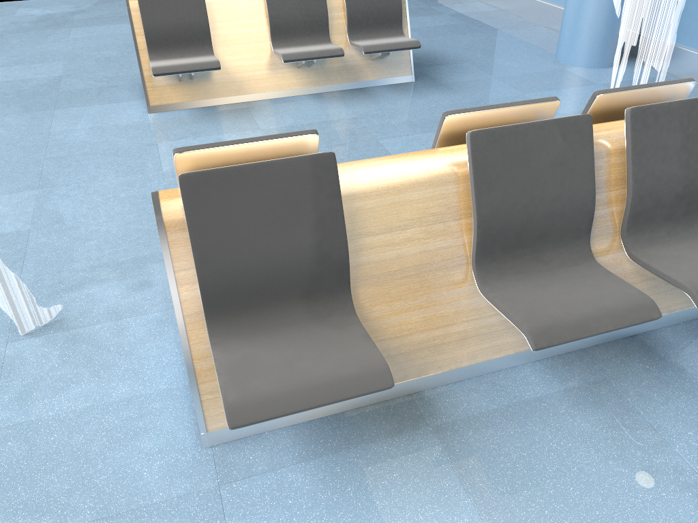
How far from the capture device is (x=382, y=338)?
7.13ft

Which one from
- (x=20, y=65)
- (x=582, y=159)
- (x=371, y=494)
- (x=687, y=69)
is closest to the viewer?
(x=371, y=494)

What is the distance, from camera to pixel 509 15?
745cm

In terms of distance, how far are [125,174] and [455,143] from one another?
2.38 metres

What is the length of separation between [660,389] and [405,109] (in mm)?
3088

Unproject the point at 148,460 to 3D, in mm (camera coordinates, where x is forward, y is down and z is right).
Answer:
(2023, 667, -672)

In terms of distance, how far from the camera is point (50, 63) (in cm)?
595

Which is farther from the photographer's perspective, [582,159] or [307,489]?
[582,159]

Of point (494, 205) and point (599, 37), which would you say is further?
point (599, 37)

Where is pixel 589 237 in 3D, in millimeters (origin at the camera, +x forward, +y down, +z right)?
(2300, -92, 914)

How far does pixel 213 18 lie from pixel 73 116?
1.34m

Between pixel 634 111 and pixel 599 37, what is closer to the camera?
pixel 634 111

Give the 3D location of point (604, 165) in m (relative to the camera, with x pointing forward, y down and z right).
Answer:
(2.30, -0.37, 0.97)

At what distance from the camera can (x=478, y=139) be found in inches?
80.8

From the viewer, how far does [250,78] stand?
4.93m

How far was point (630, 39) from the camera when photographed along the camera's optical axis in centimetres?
441

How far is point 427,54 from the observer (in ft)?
19.9

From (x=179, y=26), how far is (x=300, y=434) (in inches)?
144

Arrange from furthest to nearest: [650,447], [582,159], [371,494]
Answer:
1. [582,159]
2. [650,447]
3. [371,494]

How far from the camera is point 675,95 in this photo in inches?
98.7

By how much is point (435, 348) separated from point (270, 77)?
3427 mm

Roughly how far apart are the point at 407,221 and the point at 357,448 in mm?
796

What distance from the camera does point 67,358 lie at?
244 cm
